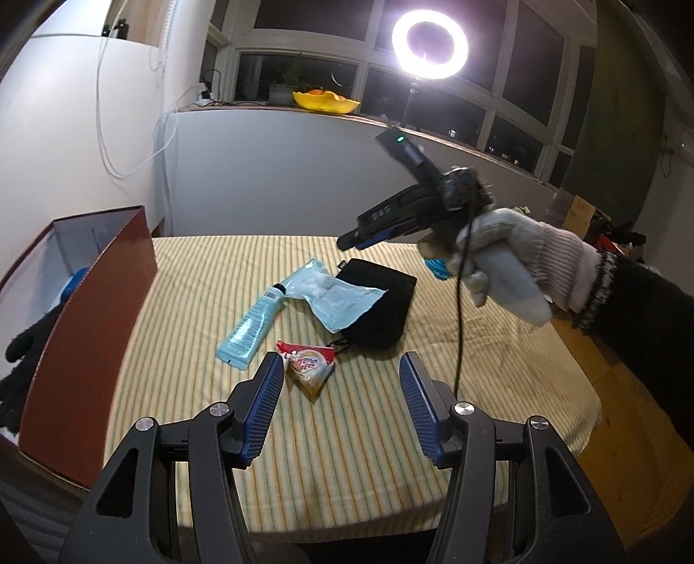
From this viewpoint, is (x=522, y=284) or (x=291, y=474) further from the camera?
(x=522, y=284)

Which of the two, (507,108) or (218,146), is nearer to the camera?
(218,146)

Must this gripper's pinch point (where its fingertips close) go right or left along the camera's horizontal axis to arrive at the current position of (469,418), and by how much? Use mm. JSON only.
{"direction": "right", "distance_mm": 41}

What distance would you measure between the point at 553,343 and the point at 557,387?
9.7 centimetres

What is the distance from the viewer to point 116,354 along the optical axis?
18.5 cm

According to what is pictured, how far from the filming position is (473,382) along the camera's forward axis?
0.26 metres

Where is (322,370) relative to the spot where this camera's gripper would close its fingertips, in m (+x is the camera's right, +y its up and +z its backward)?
(-0.017, -0.039, -0.102)

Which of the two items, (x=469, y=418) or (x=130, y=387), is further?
(x=130, y=387)

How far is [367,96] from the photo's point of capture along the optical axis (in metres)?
1.14

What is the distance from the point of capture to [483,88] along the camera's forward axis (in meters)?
1.14

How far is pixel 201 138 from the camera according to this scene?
0.56m

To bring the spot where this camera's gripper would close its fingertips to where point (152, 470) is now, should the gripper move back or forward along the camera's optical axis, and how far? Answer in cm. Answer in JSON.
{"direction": "back", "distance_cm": 8.6}

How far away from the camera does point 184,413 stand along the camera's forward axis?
181 millimetres

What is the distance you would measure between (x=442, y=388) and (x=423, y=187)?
18.3 centimetres

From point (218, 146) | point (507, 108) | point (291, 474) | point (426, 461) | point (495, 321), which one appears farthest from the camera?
point (507, 108)

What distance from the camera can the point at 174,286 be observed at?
11.50 inches

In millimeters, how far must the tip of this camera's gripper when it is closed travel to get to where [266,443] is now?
117

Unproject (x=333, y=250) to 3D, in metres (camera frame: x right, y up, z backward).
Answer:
(-0.013, 0.059, -0.414)

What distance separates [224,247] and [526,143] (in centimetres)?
209.1

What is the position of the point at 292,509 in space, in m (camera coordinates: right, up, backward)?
(-0.036, -0.159, -0.141)

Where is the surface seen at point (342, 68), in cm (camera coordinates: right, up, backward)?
(0.2, 111.8, -101.7)

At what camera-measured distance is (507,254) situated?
20.8 centimetres

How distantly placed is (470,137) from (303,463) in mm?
1835

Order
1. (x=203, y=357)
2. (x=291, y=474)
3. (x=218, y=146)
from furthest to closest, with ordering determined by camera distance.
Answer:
(x=218, y=146), (x=203, y=357), (x=291, y=474)

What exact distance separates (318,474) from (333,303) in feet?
0.53

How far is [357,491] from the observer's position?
0.16m

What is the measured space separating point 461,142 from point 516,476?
5.799ft
